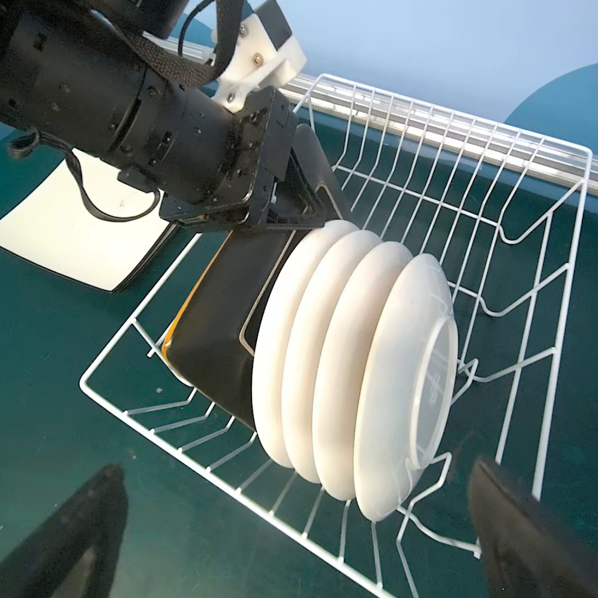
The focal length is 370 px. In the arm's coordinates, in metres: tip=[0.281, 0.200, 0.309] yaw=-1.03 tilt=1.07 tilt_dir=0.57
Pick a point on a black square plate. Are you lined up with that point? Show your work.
Black square plate: pixel (221, 317)
Where the gripper would land if it went straight down: (297, 523)
Offset right in the image ≈ -0.043 m
Offset up in the image ≈ 0.095 m
Image right, in the arm's axes = (cos(yaw), sin(yaw)) = (cos(-1.03), sin(-1.03)) = (0.515, -0.857)
Image up, in the arm's axes = (-sin(yaw), cos(yaw)) = (0.857, 0.515)
Move = offset right × image right + offset up × image up = -0.043 × (0.515, -0.857) + 0.095 × (0.857, 0.515) = (0.059, 0.086) m
Target = tip + move = (0.281, 0.200) + (0.059, 0.086) = (0.340, 0.286) m
Distance to move = √(0.059² + 0.086²) = 0.104 m
Lined up (within 0.02 m)? 0.104 ≥ 0.02, so no
